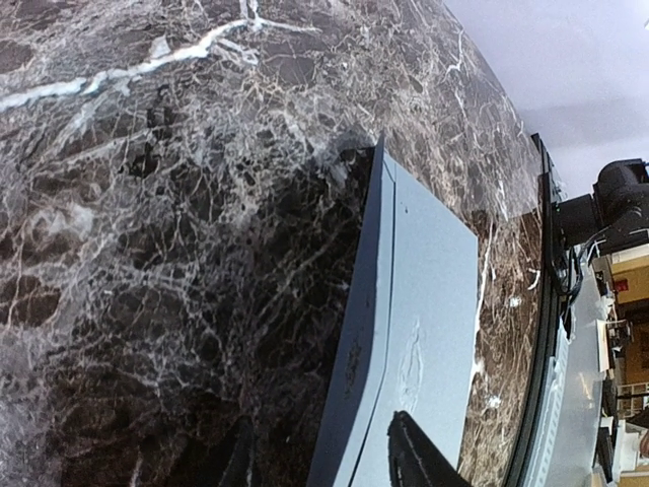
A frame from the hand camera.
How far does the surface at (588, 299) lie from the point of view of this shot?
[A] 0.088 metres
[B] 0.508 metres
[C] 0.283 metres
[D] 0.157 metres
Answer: B
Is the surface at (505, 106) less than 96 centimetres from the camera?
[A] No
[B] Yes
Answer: B
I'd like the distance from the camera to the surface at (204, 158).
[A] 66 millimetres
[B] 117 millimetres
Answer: B
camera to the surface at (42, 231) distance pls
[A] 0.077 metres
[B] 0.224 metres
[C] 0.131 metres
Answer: A
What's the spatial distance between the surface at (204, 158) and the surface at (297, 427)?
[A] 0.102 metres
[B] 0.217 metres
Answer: A
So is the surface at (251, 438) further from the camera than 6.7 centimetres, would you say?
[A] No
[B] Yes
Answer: B
